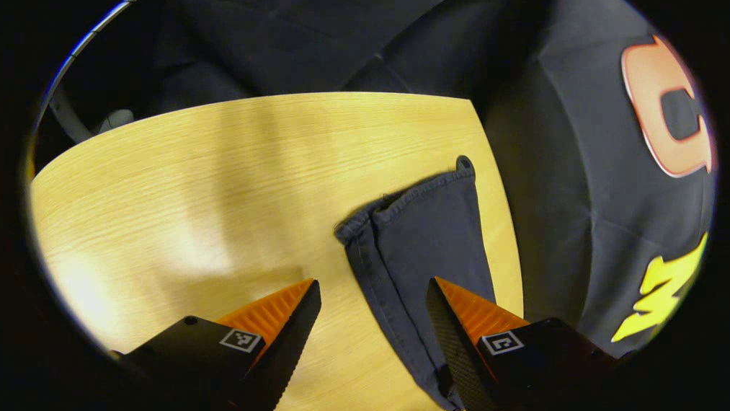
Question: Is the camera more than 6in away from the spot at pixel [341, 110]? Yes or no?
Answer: yes

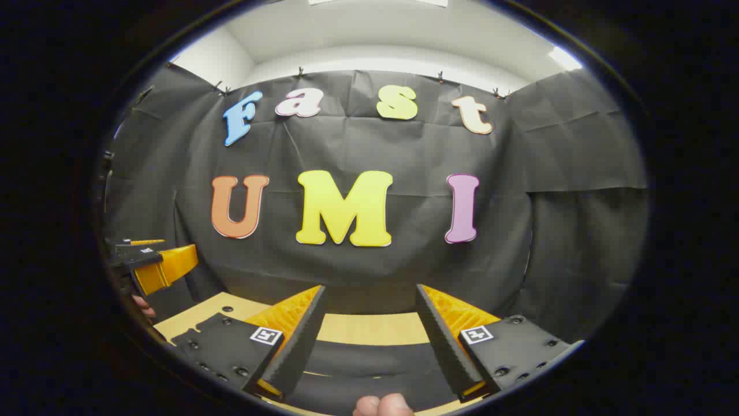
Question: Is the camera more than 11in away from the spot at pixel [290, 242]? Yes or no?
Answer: yes

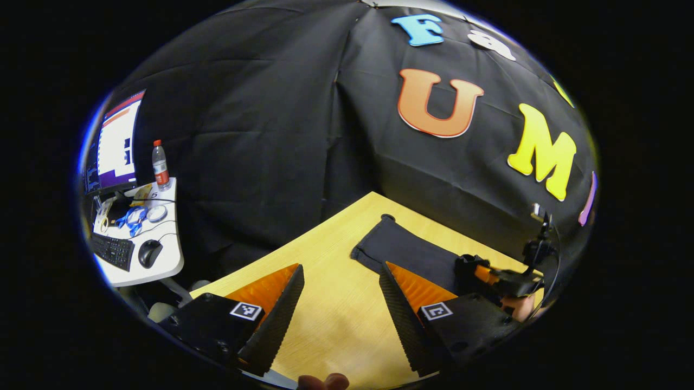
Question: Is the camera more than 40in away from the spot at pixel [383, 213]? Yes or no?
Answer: no

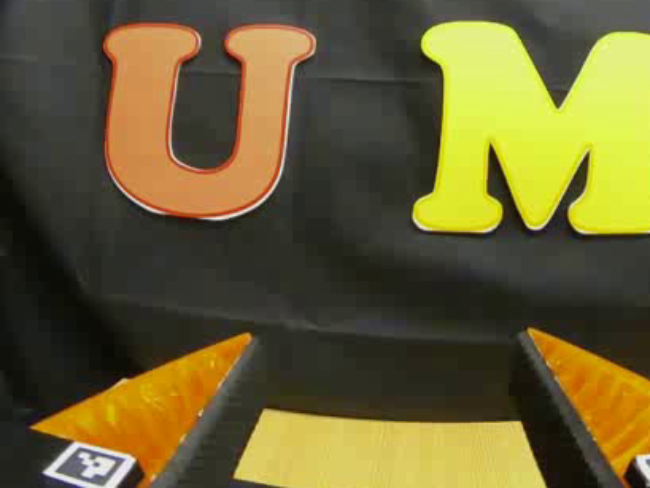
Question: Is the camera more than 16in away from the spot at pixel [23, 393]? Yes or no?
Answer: yes

